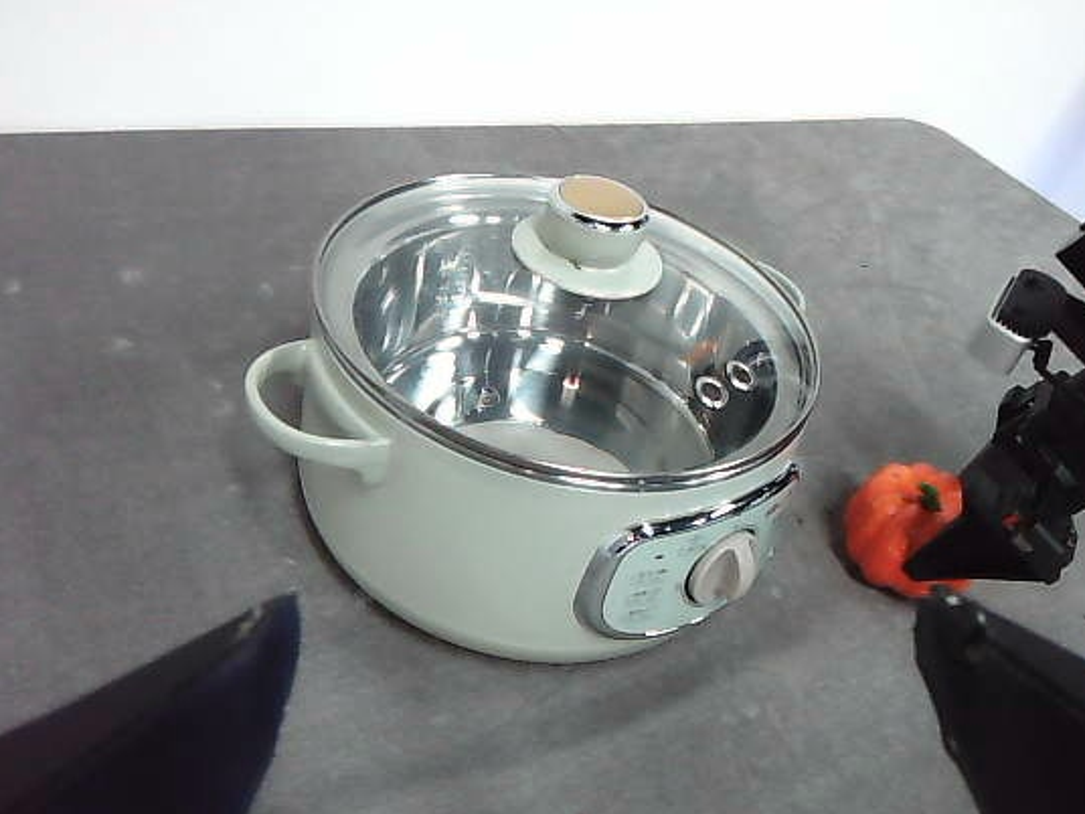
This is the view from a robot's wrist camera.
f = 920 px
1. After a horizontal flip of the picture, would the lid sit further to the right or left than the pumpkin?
Right
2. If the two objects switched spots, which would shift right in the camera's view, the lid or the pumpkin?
The lid
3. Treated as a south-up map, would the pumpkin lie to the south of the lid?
No
